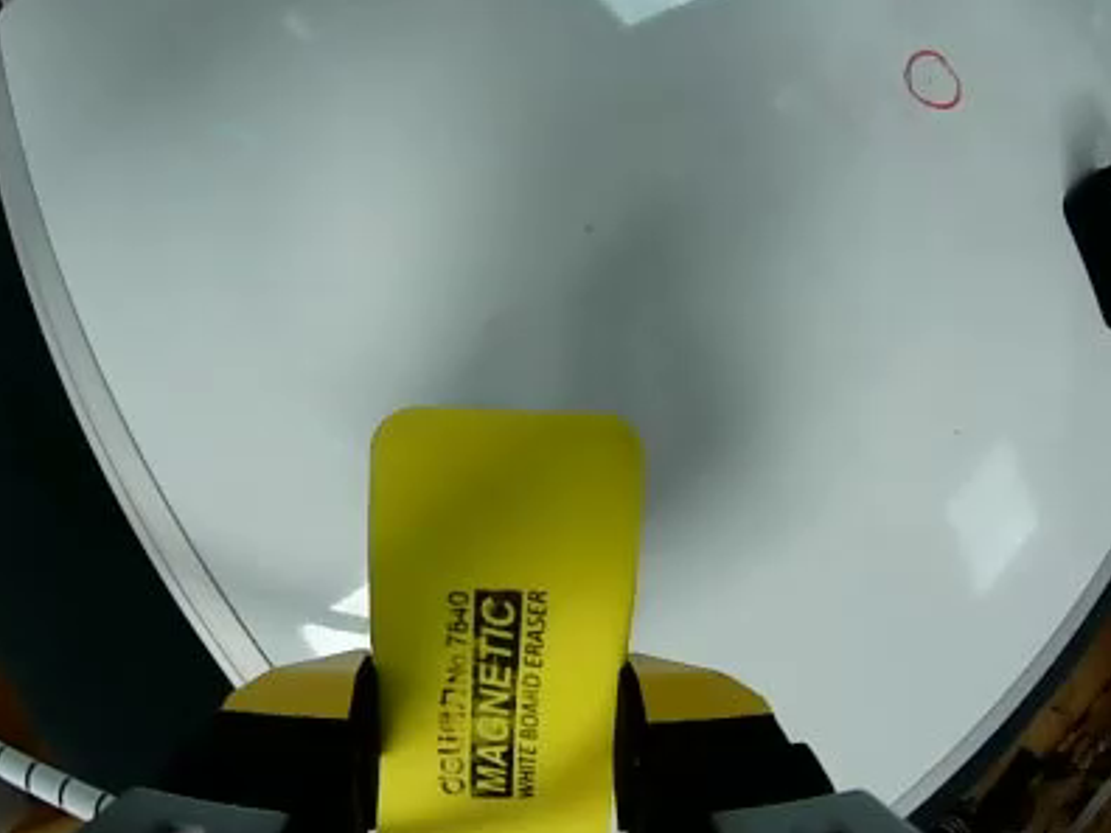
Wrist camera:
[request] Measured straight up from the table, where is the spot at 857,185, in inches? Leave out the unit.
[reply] 0.0
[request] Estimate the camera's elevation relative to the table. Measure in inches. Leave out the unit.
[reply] 6.8
